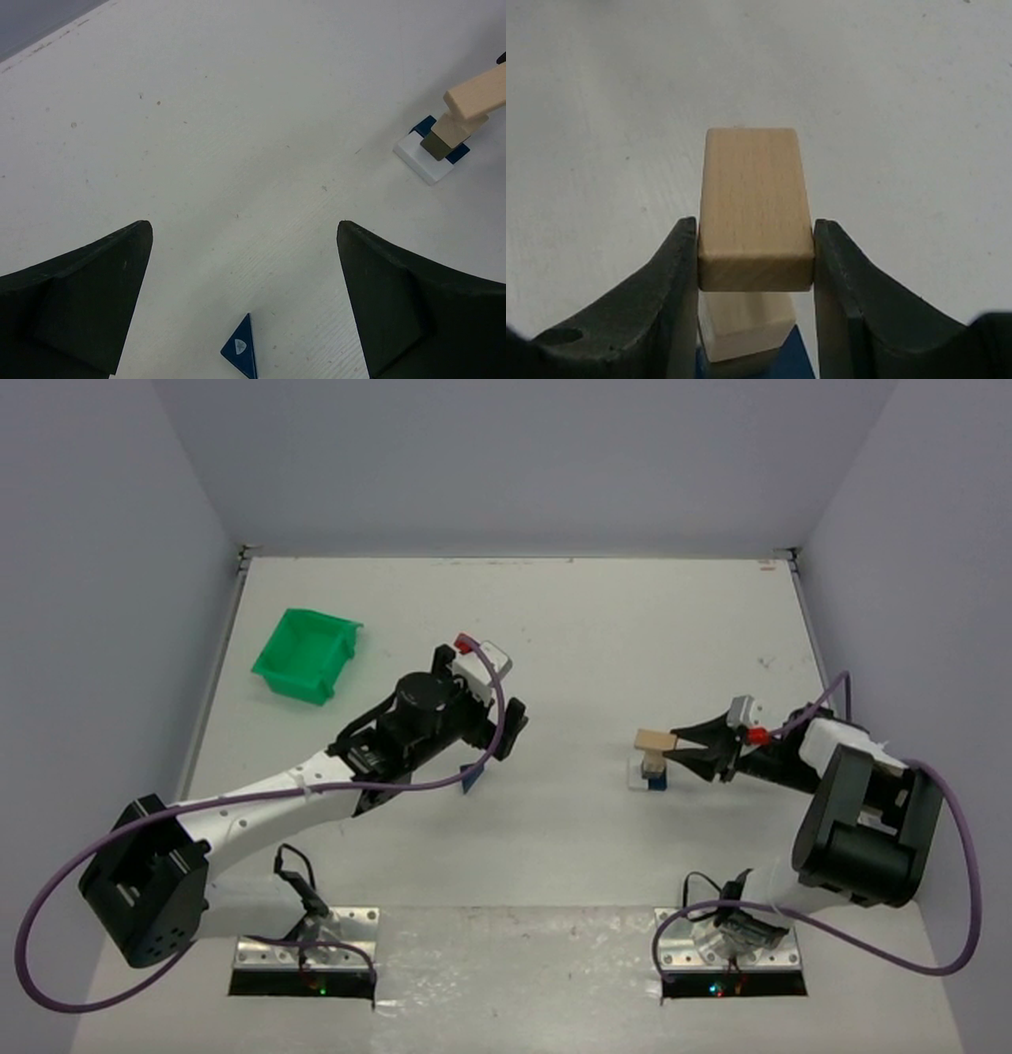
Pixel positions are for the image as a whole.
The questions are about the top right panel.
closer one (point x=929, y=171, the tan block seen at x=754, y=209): the tan block seen at x=754, y=209
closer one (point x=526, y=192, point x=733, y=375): point x=733, y=375
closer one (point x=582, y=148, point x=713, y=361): point x=713, y=361
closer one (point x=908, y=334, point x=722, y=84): point x=908, y=334
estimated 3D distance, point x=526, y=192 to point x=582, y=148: 39 millimetres
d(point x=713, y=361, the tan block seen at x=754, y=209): 86 millimetres
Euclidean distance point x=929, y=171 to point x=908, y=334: 272 millimetres
